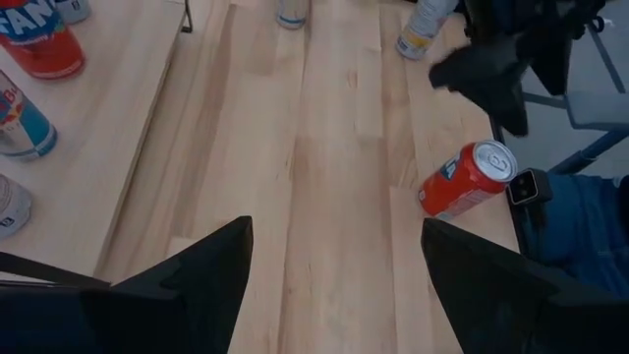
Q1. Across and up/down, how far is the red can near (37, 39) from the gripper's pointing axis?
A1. left by 11.8 in / up by 3.2 in

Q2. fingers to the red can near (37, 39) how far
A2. 15.8 in

